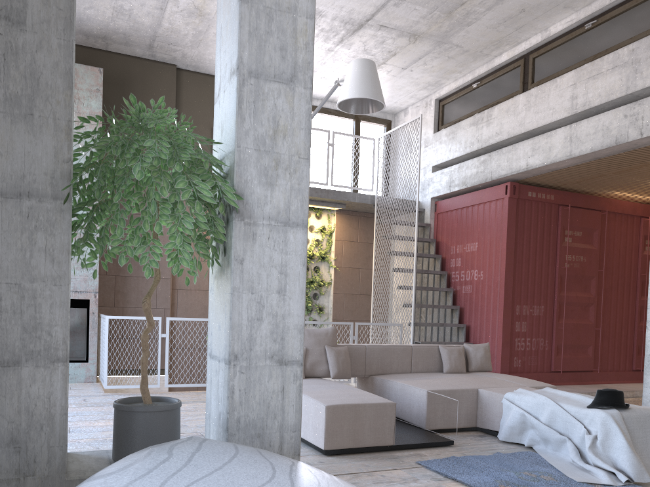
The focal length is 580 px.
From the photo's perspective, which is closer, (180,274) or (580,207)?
(180,274)

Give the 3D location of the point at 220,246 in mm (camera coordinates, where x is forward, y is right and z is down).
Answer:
(3146, -568, 21)

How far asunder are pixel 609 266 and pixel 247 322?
848 centimetres

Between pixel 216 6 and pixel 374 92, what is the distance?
3834mm

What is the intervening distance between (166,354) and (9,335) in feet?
17.1

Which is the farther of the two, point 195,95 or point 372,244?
point 372,244

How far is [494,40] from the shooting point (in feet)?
28.8

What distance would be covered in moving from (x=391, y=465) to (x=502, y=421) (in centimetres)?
158

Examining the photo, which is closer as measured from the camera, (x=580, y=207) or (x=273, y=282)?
(x=273, y=282)

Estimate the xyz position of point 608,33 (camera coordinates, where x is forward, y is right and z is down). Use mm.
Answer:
(7555, 3486, -2553)

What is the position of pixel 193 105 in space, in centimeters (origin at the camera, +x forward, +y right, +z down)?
(1017, -222, -230)

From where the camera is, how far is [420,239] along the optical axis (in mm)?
10137

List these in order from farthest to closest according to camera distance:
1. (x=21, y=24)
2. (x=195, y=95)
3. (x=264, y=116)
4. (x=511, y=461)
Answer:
(x=195, y=95) > (x=511, y=461) > (x=264, y=116) > (x=21, y=24)

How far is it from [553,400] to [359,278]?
6.48 metres

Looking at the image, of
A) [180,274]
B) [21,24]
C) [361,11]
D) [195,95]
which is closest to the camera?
[21,24]

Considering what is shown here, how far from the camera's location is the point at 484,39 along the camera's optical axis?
8.76m

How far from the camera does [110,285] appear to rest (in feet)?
30.1

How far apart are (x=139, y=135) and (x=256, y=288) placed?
100 cm

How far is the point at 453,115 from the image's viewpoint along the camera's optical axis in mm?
10337

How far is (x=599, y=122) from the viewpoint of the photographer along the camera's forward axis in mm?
7357

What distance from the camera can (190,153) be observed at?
9.09ft

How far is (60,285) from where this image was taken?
2569 mm

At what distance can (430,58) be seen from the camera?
371 inches
